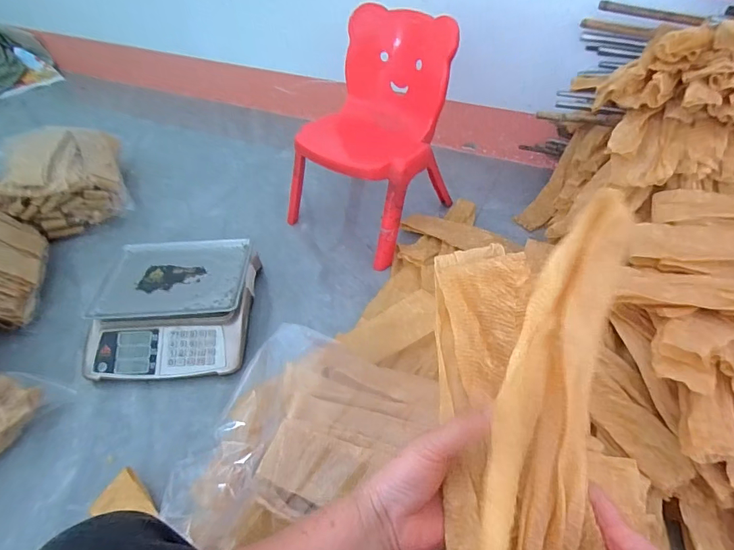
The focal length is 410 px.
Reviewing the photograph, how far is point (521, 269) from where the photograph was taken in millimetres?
366

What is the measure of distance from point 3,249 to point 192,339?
21.80 inches

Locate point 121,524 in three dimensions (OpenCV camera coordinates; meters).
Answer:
(-0.187, 0.191, 0.318)

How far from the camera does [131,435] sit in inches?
32.16

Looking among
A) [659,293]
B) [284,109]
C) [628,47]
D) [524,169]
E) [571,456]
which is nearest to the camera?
[571,456]

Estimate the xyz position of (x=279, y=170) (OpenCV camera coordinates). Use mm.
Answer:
(-311, -376, 1479)

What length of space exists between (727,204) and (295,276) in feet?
3.041

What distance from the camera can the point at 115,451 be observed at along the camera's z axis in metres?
0.800

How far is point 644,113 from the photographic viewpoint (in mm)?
870

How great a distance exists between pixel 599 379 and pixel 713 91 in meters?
0.571

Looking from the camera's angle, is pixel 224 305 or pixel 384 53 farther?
pixel 384 53

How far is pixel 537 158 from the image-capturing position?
1.440 m

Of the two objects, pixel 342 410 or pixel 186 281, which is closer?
pixel 342 410

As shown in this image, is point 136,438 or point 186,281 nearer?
point 136,438

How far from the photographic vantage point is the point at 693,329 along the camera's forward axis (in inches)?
24.24

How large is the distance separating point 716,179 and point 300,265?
939mm

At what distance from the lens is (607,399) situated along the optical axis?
0.676m

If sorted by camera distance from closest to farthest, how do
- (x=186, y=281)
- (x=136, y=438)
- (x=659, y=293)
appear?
(x=659, y=293)
(x=136, y=438)
(x=186, y=281)

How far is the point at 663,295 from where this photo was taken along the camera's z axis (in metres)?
0.672

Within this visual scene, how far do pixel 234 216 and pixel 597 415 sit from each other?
1.122 metres

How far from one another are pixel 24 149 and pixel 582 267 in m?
1.478

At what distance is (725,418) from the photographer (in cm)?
57.0

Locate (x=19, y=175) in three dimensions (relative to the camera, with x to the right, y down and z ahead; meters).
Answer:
(-0.957, -0.273, 1.154)
